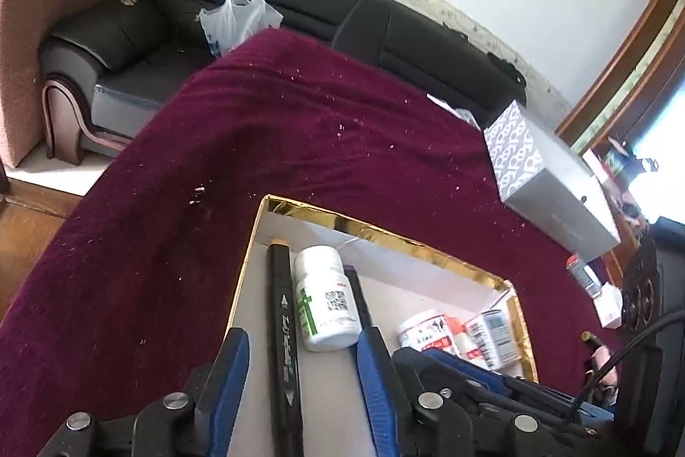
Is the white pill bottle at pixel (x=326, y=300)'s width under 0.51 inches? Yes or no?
No.
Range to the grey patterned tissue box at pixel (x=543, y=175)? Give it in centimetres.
Approximately 37 centimetres.
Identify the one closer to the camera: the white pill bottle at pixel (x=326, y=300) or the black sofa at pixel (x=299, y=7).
Looks like the white pill bottle.
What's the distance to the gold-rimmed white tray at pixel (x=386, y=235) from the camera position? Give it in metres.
I'd say 0.22 metres.
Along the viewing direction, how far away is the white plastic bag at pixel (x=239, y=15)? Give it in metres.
0.89 metres.
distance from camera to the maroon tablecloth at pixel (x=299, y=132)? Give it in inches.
13 inches.
